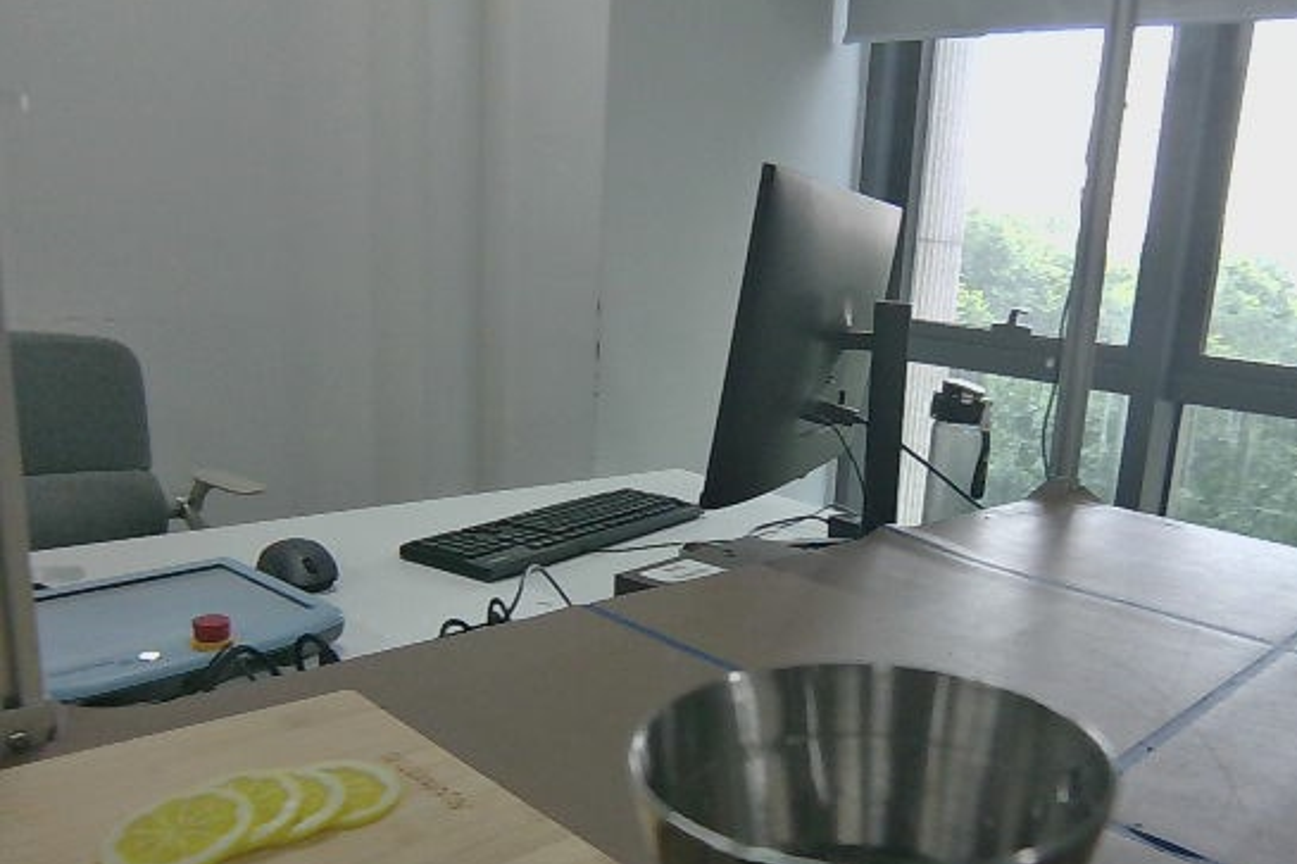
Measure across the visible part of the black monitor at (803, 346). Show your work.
Physical span: about 31.0 cm
Opposite edges: (777, 487), (833, 187)
Span in pixels = sqrt((833 - 777)^2 + (487 - 187)^2) = 305 px
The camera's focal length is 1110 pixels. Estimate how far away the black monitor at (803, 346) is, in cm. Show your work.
Depth = focal length * physical span / span in pixels = 1110 * 31.0 / 305 = 112.8 cm
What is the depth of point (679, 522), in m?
1.524
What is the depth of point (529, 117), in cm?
244.8
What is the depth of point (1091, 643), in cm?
87.0
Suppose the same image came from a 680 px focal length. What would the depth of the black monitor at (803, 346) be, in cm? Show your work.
Depth = focal length * physical span / span in pixels = 680 * 31.0 / 305 = 69.1 cm
